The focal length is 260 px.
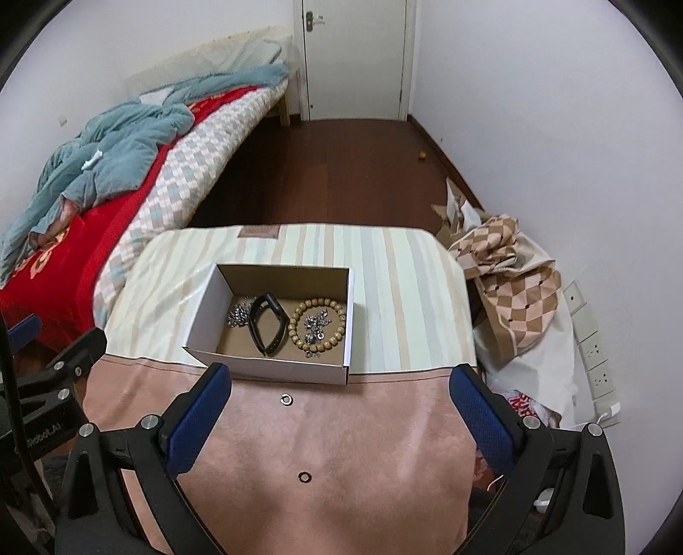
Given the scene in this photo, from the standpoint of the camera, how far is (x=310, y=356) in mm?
310

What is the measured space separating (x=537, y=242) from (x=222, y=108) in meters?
1.417

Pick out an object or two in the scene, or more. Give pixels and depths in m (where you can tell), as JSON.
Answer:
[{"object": "white cardboard box", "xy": [273, 366], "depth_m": 0.251}, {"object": "silver chain", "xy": [240, 316]}, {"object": "tabletop", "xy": [383, 299], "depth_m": 0.357}, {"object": "black wristband", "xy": [269, 324], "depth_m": 0.335}, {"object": "wooden bead bracelet", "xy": [317, 326]}, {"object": "pink mat", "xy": [341, 448], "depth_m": 0.247}]

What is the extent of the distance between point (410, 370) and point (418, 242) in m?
0.212

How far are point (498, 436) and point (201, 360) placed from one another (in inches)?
11.65

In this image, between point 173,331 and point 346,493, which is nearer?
point 346,493

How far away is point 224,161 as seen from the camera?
2.302ft

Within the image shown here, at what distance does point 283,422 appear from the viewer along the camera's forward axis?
0.865 ft

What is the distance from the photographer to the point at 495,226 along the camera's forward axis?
0.642 metres

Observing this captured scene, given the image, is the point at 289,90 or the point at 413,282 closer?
the point at 413,282

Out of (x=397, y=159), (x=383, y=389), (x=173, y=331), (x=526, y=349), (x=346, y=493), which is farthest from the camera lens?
(x=397, y=159)

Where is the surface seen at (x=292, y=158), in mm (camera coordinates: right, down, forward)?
(-297, -826, 1484)

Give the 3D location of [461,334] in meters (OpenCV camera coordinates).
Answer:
(0.163, 0.059, 0.323)

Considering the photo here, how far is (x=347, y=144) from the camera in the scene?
1.604m

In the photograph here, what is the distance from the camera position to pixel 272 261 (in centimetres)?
39.7

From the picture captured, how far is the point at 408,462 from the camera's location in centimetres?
23.5

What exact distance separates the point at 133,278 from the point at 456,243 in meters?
0.810

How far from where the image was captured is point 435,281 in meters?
0.368
